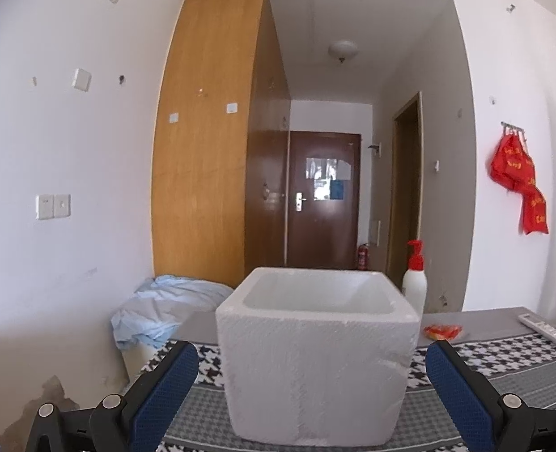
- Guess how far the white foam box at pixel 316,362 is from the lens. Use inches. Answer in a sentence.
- From the viewpoint of this photo, the white foam box at pixel 316,362 is 8.3 inches away.
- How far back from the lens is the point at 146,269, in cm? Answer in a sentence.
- Seen from the camera, the point at 146,269 lies at a depth of 147.7 centimeters.
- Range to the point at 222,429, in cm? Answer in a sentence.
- The camera sees the point at 222,429 at a depth of 25.3 centimeters.
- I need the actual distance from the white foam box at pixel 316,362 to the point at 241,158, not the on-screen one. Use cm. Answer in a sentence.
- The distance separating the white foam box at pixel 316,362 and the point at 241,158 is roughly 135.6 centimeters.
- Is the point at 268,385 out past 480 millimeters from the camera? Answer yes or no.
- no
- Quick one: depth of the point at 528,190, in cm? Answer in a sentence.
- Seen from the camera, the point at 528,190 lies at a depth of 107.7 centimeters.
